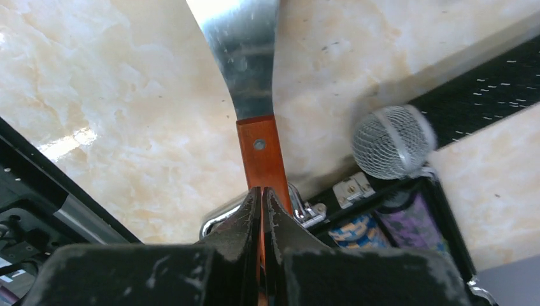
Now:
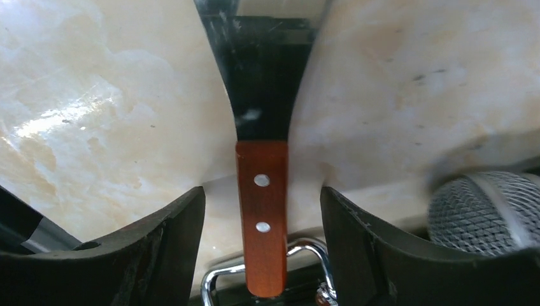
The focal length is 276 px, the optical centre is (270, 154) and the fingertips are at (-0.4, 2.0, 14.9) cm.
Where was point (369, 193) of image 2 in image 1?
[314, 137]
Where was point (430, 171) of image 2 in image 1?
[349, 114]
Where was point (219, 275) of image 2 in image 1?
[213, 224]
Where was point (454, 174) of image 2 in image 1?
[365, 113]
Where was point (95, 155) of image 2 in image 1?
[119, 123]
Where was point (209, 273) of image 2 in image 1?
[205, 224]
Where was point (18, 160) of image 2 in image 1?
[63, 133]
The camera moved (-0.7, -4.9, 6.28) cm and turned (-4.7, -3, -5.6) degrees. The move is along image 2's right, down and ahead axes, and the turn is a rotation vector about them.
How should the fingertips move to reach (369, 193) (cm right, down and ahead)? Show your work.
In image 1: (314, 137)
Lens distortion: small
Without the rotation = (314, 137) rotated by (4.7, 3, 5.6) degrees = (332, 119)
Parallax in y = 119 - 193 = -74 px
Pixels from centre = 119 - 154 = -35 px
Depth = (focal length × move down - pixels from centre × move ahead) / parallax = (276 × (-4.9) - (-35) × 6.28) / (-74) = (-1352.4 - (-219.8)) / (-74) = -1132.6 / (-74) = 15.3 cm
Right of the camera = (x - centre x) × depth / focal length = (369 - 270) × 15.3 / 276 = 5.5 cm
Down from the camera = (y - centre y) × depth / focal length = (193 - 154) × 15.3 / 276 = 2.2 cm
From the fingertips = (right, down, depth) - fingertips = (5.5, 2.2, 15.3) - (-0.4, 2.0, 14.9) = (5.9, 0.2, 0.4) cm
Between the fingers? no
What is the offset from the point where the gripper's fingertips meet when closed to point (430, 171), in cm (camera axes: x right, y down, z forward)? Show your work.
In image 1: (349, 114)
Lens distortion: small
Without the rotation = (349, 114) rotated by (4.7, 3, 5.6) degrees = (371, 99)
Parallax in y = 99 - 171 = -72 px
Pixels from centre = 99 - 154 = -55 px
Depth = (focal length × move down - pixels from centre × move ahead) / parallax = (276 × (-4.9) - (-55) × 6.28) / (-72) = (-1352.4 - (-345.4)) / (-72) = -1007 / (-72) = 14.0 cm
Right of the camera = (x - centre x) × depth / focal length = (430 - 270) × 14.0 / 276 = 8.1 cm
Down from the camera = (y - centre y) × depth / focal length = (171 - 154) × 14.0 / 276 = 0.9 cm
From the fingertips = (right, down, depth) - fingertips = (8.1, 0.9, 14.0) - (-0.4, 2.0, 14.9) = (8.5, -1.1, -0.9) cm
Between the fingers? no
